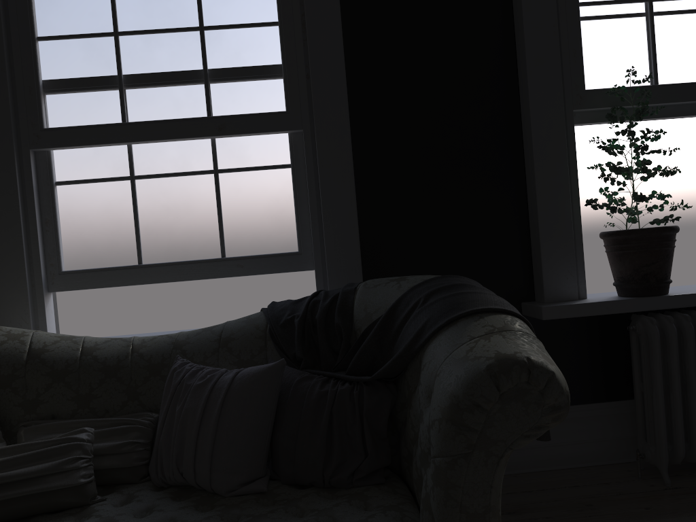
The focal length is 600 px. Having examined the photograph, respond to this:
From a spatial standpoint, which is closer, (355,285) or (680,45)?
(355,285)

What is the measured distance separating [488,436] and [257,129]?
2.06m

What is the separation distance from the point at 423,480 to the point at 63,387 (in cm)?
154

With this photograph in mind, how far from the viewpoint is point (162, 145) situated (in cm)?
311

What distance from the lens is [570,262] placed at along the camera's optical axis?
3.13m

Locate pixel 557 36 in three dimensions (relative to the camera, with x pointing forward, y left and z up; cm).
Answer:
(310, -107, 122)

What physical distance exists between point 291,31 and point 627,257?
6.70 ft

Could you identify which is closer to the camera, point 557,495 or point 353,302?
point 353,302

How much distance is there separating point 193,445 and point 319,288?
1.19m

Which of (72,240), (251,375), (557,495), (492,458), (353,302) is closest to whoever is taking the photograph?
(492,458)

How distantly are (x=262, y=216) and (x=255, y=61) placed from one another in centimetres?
79

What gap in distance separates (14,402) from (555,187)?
2.69m

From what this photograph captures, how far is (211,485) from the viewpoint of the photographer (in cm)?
206

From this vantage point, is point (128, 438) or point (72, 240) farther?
point (72, 240)

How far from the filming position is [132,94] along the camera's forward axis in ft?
10.0

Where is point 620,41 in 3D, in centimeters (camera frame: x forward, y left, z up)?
(317, -144, 122)

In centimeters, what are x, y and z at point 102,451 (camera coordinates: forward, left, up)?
(224, 91, -66)

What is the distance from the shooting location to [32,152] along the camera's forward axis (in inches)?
119

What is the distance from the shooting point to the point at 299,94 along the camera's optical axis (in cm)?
307

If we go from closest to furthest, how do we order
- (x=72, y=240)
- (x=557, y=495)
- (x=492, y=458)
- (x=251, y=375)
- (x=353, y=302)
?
(x=492, y=458) < (x=251, y=375) < (x=353, y=302) < (x=557, y=495) < (x=72, y=240)

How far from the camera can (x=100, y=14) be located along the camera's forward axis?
3032mm

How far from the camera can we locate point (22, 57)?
2990 millimetres

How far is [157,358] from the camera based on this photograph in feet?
8.33
